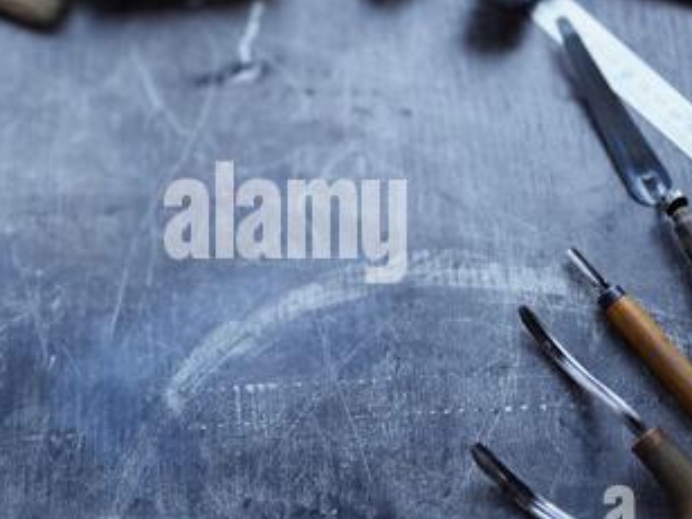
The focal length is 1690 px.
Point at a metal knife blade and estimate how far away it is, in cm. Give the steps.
Position in the image: (616, 124)
Edges: (560, 19), (659, 203)
Span in the image = √((659 − 560)² + (203 − 19)²) = 209 px
Actual span ≈ 9.2 cm
Distance = focal length × actual span / span in the image = 1690 × 9.2 / 209 = 74.4 cm
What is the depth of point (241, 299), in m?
0.735
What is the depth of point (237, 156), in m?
0.765
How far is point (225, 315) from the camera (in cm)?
73.3
